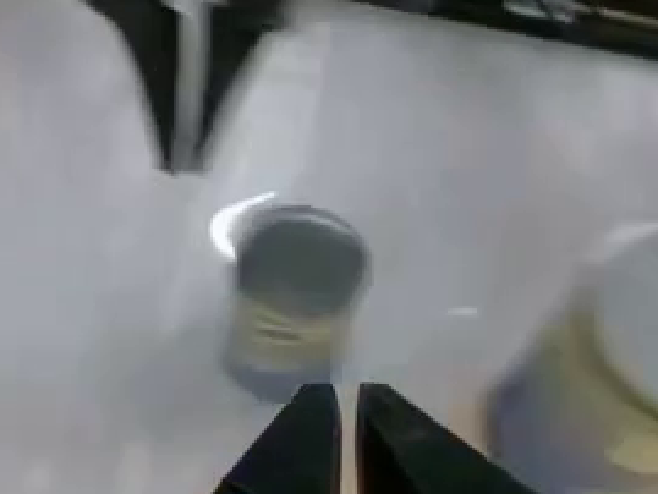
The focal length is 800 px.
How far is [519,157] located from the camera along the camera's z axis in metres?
0.581

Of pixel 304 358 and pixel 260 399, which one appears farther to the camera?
pixel 260 399

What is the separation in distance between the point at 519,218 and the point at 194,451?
0.886 feet

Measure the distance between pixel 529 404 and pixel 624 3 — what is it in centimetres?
52.1

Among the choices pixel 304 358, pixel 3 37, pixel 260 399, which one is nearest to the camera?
pixel 304 358

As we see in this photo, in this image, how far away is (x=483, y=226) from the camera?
1.776 feet

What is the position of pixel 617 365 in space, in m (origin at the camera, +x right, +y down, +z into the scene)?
(0.074, 0.031, 0.206)

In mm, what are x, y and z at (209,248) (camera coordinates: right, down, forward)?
(-77, 1, 502)

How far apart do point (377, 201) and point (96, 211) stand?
0.185 meters

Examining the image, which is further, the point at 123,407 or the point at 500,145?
the point at 500,145

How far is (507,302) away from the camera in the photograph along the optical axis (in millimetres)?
509

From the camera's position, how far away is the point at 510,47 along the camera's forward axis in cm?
64.8

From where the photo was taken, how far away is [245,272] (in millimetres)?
380

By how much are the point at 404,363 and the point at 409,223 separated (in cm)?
10.5

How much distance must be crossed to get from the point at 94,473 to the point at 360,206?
0.243 m

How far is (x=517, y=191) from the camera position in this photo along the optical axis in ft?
1.845

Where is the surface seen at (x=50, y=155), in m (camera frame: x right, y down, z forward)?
(-0.187, -0.061, 0.527)

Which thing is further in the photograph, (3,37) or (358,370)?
(3,37)

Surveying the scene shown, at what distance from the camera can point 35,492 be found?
0.400 metres

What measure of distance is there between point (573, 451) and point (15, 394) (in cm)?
31.1

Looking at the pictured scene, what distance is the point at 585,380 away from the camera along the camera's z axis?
0.221m

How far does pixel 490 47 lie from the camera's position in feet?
2.118

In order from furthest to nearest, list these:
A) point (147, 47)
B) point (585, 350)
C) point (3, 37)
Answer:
point (3, 37) → point (147, 47) → point (585, 350)
